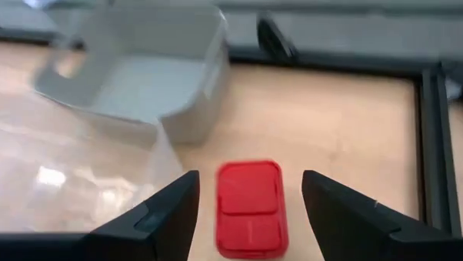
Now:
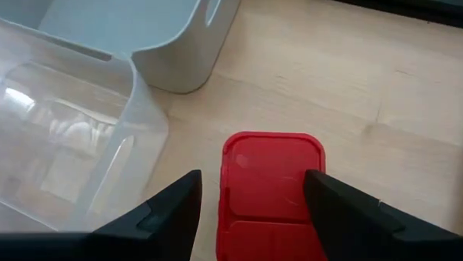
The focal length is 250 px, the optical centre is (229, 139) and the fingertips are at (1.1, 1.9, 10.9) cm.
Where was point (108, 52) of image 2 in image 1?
[140, 119]
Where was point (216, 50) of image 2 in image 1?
[215, 112]
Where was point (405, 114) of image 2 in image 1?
[358, 143]
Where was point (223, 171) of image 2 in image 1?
[217, 187]
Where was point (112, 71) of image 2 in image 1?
[142, 133]
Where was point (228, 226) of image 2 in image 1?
[221, 221]
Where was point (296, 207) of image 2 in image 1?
[266, 205]
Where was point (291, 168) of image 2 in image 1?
[261, 182]
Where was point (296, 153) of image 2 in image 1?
[264, 173]
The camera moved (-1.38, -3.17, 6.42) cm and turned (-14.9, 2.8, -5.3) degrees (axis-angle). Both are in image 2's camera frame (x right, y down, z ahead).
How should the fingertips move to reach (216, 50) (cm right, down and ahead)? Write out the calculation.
Match in image 1: (215, 112)
Lens distortion: small
With the camera's turn undone = (215, 112) rotated by (14.9, -2.8, 5.3) degrees = (207, 41)
Parallax in x = 207 - 216 = -9 px, too small to triangulate
Estimated depth ≈ 20.4 cm
Right of the camera = (x - centre x) · depth / focal length = (216 - 229) · 20.4 / 250 = -1.1 cm
Down from the camera = (y - centre y) · depth / focal length = (50 - 139) · 20.4 / 250 = -7.3 cm
From the fingertips = (right, down, depth) - fingertips = (-1.1, -7.3, 20.4) - (1.1, 1.9, 10.9) = (-2.2, -9.2, 9.5) cm
Would the fingertips close on that exact spot? no
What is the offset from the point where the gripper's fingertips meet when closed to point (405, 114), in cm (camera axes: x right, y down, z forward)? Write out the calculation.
Match in image 1: (358, 143)
Lens distortion: small
With the camera's turn undone = (358, 143) rotated by (14.9, -2.8, 5.3) degrees = (348, 89)
Parallax in x = 348 - 405 = -57 px
Pixels from centre = 348 - 229 = 119 px
Depth = (focal length · move right - pixels from centre · move ahead) / parallax = (250 · (-1.38) - 119 · 6.42) / (-57) = (-345 - 763.98) / (-57) = -1108.98 / (-57) = 19.5 cm
Right of the camera ≈ 13.9 cm
Down from the camera ≈ -1.9 cm
From the fingertips = (right, down, depth) - fingertips = (13.9, -1.9, 19.5) - (1.1, 1.9, 10.9) = (12.8, -3.8, 8.6) cm
Would the fingertips close on that exact spot? no
